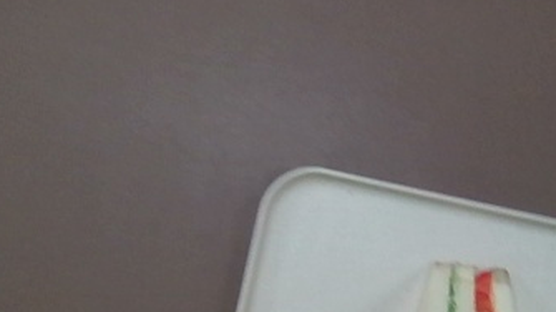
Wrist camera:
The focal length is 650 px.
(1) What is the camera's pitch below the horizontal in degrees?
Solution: 80 degrees
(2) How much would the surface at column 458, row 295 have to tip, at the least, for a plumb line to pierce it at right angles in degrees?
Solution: 45 degrees
